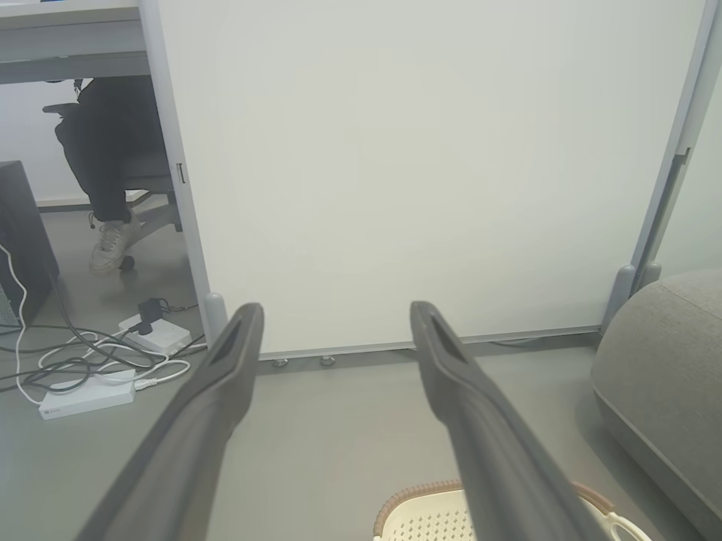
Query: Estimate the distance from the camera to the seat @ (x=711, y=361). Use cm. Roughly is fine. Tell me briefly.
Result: Approximately 47 cm.
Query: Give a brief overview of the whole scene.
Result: Two grey gripper fingers reach over a smooth grey floor towards a large white panel. On the left, cables and white power strips lie on the floor, with a person's leg and shoe visible beyond them. A rounded grey upholstered piece is on the right, and part of a cream basket with holes shows at the bottom.
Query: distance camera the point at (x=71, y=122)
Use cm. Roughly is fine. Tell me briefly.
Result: The point at (x=71, y=122) sits about 110 cm away.
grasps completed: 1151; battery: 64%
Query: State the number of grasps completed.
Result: 1151 grasps
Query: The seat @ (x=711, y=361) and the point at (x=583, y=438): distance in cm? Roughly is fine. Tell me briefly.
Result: Estimated: 32 cm.
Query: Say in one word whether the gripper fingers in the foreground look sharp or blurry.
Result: Blurry
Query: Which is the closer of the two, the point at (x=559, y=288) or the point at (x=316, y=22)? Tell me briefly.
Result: The point at (x=316, y=22), it seems.
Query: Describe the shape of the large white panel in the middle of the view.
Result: It is a broad, flat rectangle.
